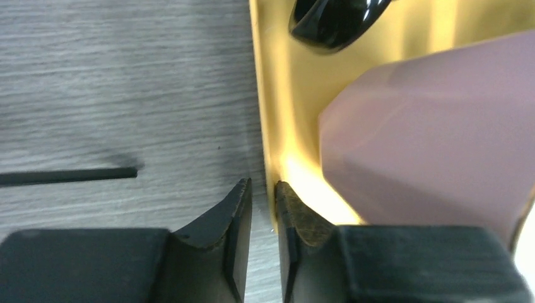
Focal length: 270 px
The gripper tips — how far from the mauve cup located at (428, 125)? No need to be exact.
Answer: 9 cm.
